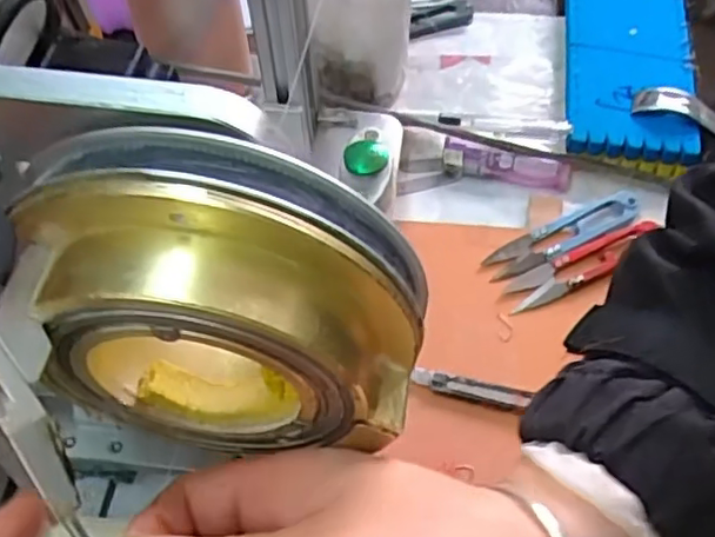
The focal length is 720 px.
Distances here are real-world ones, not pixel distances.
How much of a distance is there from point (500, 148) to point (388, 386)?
0.261 meters

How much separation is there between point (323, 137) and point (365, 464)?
0.879 ft

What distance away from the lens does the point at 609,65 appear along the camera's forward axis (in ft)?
1.507

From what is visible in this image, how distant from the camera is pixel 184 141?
0.179 m

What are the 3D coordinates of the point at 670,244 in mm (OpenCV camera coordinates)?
(116, -9, 258)

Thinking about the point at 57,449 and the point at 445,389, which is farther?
the point at 445,389

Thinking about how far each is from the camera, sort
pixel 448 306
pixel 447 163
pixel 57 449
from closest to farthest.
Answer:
pixel 57 449
pixel 448 306
pixel 447 163

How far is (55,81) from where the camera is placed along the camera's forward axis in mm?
186

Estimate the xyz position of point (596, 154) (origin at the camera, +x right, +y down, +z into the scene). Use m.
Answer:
(0.146, -0.068, 0.432)

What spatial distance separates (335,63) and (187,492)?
293 millimetres

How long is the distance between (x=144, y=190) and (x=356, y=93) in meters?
0.312

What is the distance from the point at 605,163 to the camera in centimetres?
43.3

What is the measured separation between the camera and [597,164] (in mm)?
434

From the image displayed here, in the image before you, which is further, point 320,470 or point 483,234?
point 483,234

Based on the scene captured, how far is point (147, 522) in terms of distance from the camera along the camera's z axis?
0.221 m

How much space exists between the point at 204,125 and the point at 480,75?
13.81 inches

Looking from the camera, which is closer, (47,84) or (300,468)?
(47,84)

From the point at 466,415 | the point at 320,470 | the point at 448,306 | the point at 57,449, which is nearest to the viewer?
the point at 57,449

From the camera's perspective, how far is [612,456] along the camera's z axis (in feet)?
0.676

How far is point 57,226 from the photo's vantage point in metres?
0.186

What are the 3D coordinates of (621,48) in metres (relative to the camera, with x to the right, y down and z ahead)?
(0.174, -0.144, 0.471)

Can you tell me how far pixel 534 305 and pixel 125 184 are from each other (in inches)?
10.40

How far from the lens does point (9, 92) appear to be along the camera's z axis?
0.186 meters
